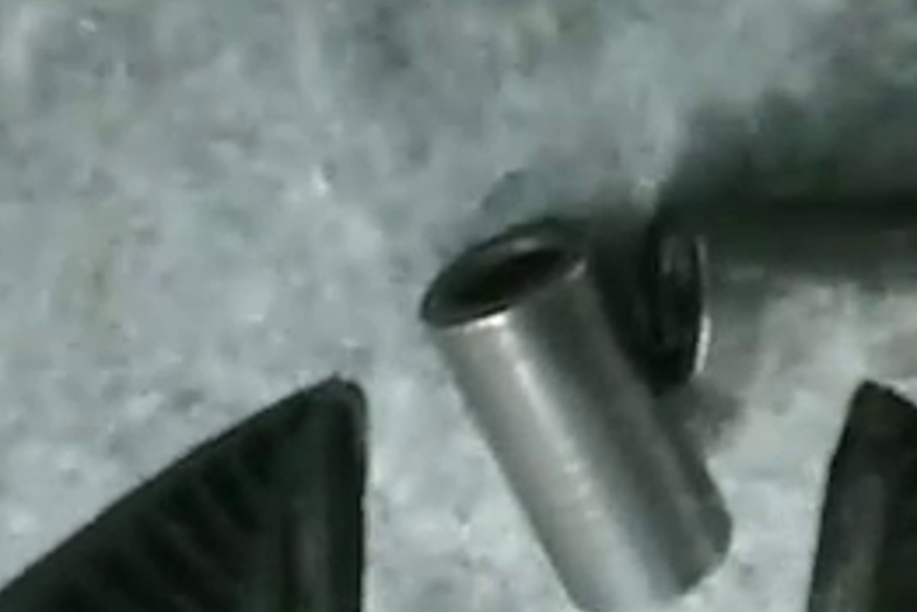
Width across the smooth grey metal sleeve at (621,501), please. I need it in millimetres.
16
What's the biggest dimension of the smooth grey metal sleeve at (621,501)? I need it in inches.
1.5
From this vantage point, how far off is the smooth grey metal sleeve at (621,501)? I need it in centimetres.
14.7
